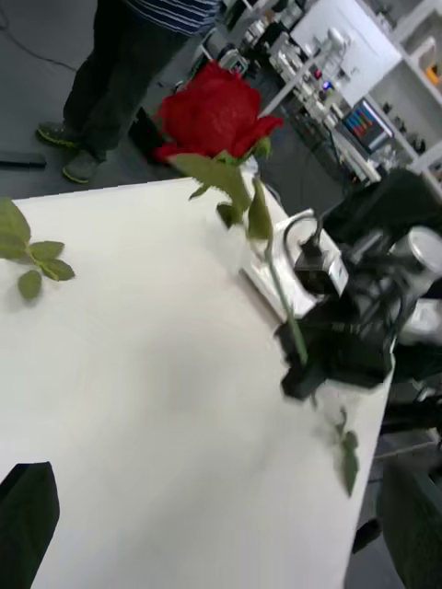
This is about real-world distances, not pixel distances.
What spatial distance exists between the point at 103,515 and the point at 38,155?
1.63m

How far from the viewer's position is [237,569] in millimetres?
433

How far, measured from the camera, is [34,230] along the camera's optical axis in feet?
1.64

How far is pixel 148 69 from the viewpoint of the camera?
137.9 cm

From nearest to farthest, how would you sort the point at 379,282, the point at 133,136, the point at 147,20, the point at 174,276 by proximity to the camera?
the point at 379,282 < the point at 174,276 < the point at 147,20 < the point at 133,136

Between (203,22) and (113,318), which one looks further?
(203,22)

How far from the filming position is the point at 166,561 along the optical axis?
387 millimetres

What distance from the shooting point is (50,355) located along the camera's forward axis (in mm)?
423

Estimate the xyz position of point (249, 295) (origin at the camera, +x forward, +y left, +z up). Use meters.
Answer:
(0.751, -0.062, -0.002)

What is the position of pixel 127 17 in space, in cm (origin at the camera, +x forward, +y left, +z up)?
(126.4, 32.4, 98.6)

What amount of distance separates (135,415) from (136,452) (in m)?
0.04

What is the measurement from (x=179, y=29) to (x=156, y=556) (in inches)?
58.76

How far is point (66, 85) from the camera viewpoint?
2058 millimetres

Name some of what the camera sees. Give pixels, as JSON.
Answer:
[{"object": "red rose", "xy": [215, 111]}]

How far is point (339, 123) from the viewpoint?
9.335ft

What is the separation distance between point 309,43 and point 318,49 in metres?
0.08

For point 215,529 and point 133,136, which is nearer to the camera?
point 215,529

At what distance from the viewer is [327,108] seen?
2.85m
